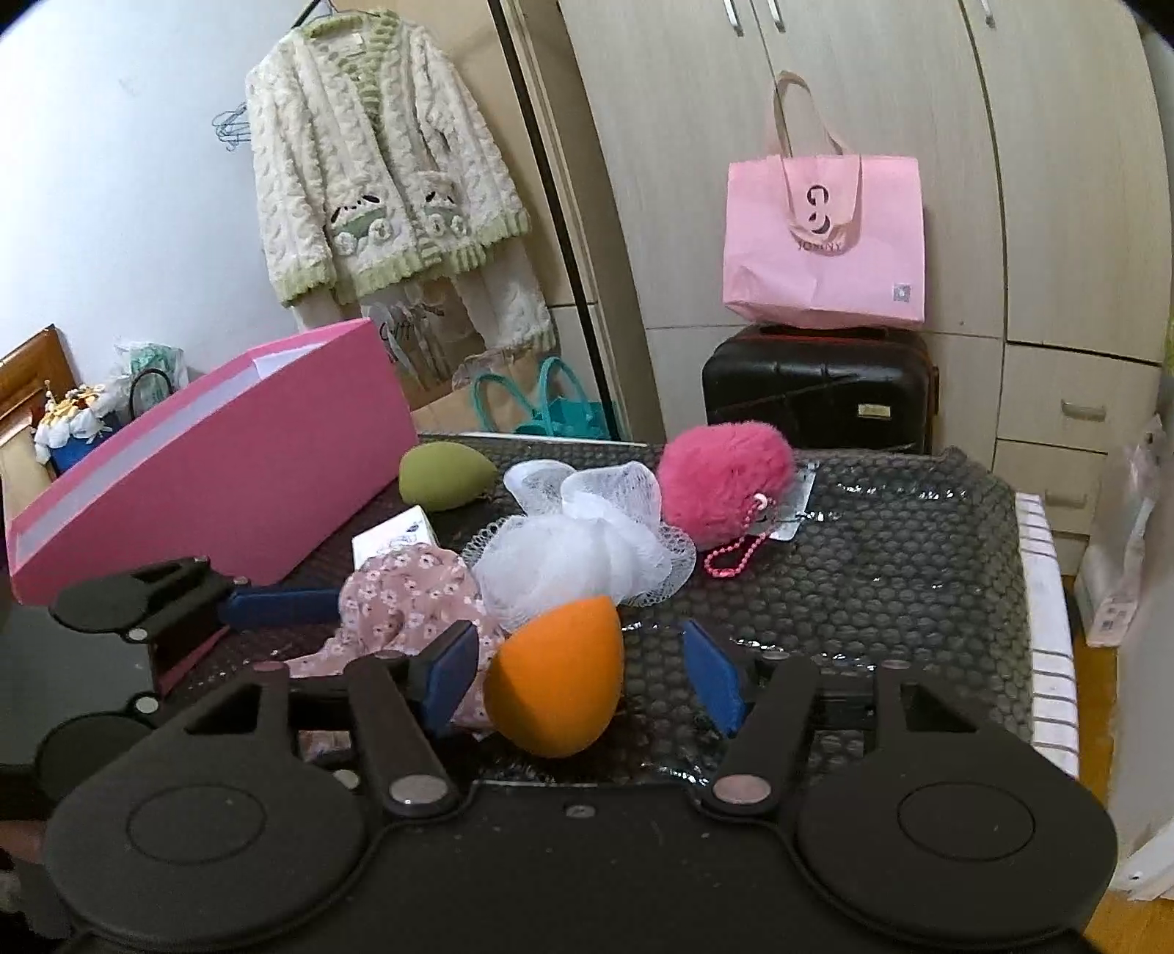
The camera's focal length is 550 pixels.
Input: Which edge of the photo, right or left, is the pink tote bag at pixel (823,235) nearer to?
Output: Right.
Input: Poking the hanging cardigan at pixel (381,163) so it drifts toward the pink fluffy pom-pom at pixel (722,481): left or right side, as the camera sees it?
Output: Left.
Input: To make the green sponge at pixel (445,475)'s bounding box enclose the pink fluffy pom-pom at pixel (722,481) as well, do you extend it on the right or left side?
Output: Right.
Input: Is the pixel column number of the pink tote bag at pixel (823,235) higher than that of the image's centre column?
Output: Yes.
